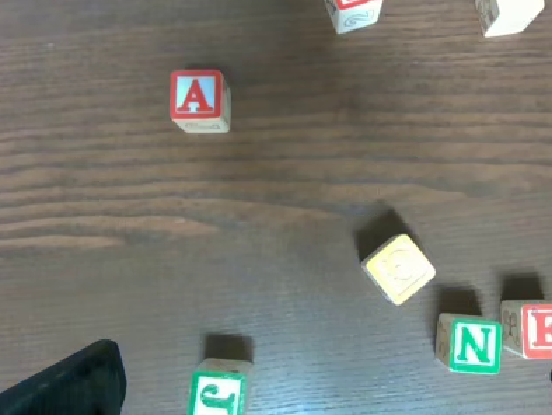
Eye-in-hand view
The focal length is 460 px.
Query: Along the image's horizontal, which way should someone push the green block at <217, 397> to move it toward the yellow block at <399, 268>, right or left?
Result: Right
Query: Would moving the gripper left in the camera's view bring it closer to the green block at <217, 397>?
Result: Yes
